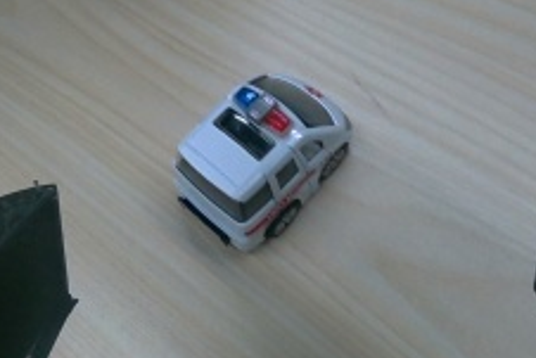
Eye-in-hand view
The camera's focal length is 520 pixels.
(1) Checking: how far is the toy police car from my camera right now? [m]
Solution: 0.157
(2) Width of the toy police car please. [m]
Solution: 0.060
